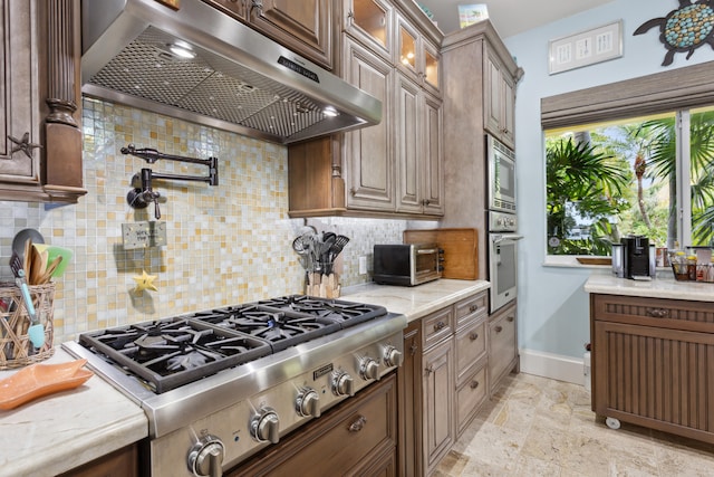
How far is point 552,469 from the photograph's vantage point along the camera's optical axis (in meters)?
1.88

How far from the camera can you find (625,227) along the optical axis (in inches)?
113

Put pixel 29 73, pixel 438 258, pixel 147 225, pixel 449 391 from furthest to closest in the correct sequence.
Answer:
pixel 438 258 → pixel 449 391 → pixel 147 225 → pixel 29 73

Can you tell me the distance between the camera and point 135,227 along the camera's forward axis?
1.30m

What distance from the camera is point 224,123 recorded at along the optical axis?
1570 millimetres

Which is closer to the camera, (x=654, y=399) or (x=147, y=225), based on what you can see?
(x=147, y=225)

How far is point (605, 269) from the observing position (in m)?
2.82

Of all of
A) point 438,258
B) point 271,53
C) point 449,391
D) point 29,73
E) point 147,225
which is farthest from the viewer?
point 438,258

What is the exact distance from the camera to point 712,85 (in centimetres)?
244

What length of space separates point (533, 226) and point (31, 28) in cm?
326

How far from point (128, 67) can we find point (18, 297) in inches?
27.6

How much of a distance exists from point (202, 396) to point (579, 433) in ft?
7.80

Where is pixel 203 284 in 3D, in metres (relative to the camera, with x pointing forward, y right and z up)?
(1.51, -0.65, -0.19)

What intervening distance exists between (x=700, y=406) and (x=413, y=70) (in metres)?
2.52

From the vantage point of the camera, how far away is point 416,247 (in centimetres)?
225

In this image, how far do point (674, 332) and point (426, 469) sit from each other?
1.59 m

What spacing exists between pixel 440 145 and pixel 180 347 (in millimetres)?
2142

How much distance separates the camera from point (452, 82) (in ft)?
8.53

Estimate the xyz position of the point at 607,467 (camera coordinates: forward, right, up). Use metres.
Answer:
(1.89, 1.32, -1.21)

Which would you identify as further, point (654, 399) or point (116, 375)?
point (654, 399)

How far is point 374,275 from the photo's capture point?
2.41 metres

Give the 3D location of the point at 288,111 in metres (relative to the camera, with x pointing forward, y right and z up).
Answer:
(1.48, -0.28, 0.52)

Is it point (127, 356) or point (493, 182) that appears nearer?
point (127, 356)
